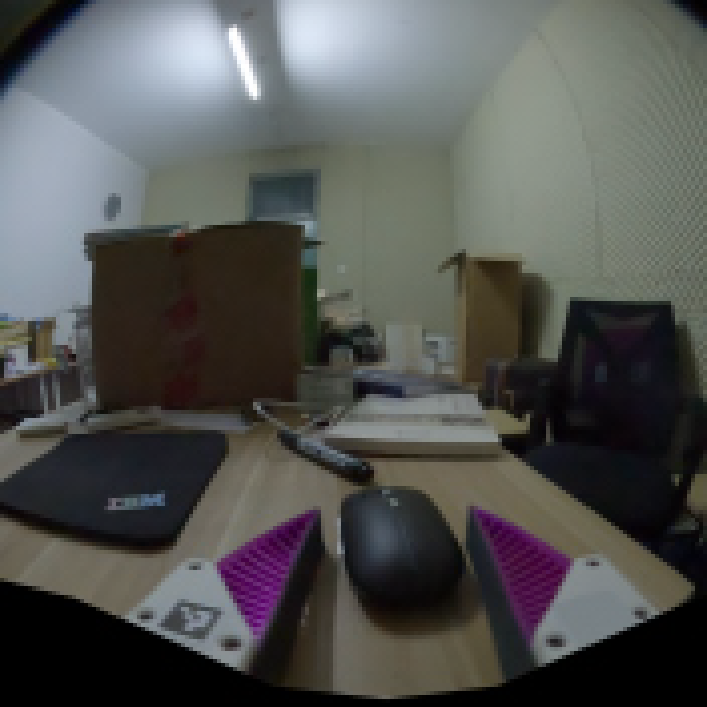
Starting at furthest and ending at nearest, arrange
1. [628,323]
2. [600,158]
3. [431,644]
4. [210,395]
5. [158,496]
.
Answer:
[600,158], [628,323], [210,395], [158,496], [431,644]

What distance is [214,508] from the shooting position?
228 mm

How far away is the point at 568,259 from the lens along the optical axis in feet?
5.325

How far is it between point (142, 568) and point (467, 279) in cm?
209.2

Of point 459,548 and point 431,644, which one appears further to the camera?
point 459,548

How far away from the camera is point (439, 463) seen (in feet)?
0.988

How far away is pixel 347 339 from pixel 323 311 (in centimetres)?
22.1

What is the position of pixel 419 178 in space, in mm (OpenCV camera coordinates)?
(729, -2072, 3723)

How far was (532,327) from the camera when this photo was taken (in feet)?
6.847

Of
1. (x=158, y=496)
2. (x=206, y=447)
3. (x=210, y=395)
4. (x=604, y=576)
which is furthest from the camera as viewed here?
(x=210, y=395)

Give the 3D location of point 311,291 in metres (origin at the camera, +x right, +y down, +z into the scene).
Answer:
(-0.144, -0.211, 1.173)

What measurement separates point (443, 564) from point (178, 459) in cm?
27.4

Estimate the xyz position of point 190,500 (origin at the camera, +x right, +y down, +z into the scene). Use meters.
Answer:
(-0.125, 0.106, 0.226)

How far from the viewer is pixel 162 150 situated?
3228mm

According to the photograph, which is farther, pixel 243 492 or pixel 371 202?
pixel 371 202

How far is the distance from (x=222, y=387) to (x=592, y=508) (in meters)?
0.795

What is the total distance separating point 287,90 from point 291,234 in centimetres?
308.8

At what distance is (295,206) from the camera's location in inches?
147.53

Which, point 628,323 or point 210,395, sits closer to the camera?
point 210,395

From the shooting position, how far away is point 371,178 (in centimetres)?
372.7

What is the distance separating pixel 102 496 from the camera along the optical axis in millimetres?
212

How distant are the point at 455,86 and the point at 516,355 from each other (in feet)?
8.366

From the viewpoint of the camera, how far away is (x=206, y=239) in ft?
1.783
